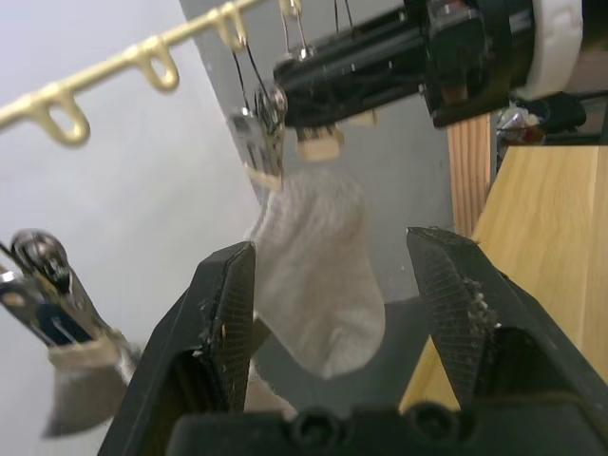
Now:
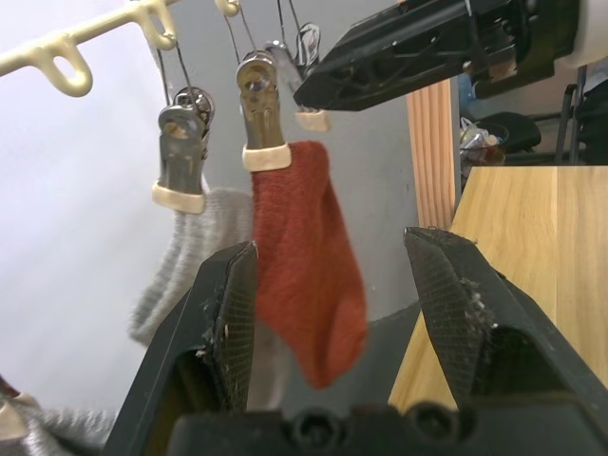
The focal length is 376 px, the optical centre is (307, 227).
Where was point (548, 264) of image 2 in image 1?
[581, 242]
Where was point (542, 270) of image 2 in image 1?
[575, 248]
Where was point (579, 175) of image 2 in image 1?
out of view
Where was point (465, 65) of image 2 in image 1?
moved
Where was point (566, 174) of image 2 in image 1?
out of view
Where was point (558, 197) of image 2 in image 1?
[596, 177]
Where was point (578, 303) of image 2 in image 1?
out of view
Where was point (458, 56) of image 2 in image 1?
moved
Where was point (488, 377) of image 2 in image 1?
on the gripper
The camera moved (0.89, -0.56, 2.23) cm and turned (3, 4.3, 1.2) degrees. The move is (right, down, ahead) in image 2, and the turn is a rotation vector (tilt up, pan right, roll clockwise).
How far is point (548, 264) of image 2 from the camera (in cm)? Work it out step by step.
In image 1: (581, 242)
Lens distortion: small
With the camera's turn undone = (581, 242) rotated by (-3, -4.3, -1.2) degrees = (541, 255)
Parallax in y = 255 - 264 = -9 px, too small to triangulate
Depth ≈ 31.8 cm
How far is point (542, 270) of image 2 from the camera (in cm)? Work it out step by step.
In image 1: (575, 248)
Lens distortion: small
With the camera's turn undone = (575, 248) rotated by (-3, -4.3, -1.2) degrees = (536, 261)
Parallax in y = 261 - 270 = -9 px, too small to triangulate
Depth ≈ 31.5 cm
